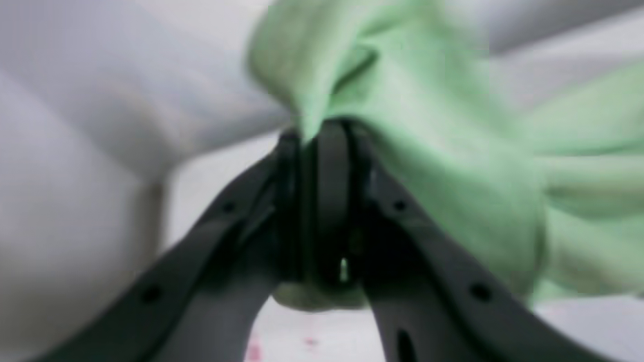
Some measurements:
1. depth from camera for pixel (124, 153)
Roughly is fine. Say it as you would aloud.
Six hundred sixty-three millimetres.
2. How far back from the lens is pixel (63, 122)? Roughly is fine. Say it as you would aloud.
Five hundred ninety-two millimetres.
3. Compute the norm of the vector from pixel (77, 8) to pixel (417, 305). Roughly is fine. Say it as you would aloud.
Five hundred fifty-seven millimetres.
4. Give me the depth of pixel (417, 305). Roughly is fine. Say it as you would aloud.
Seventy-two millimetres.
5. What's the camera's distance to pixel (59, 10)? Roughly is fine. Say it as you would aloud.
Four hundred fifty-seven millimetres.
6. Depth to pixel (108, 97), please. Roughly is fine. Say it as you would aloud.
Five hundred sixty-six millimetres.
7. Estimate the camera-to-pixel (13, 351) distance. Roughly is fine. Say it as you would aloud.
Four hundred eighty-six millimetres.
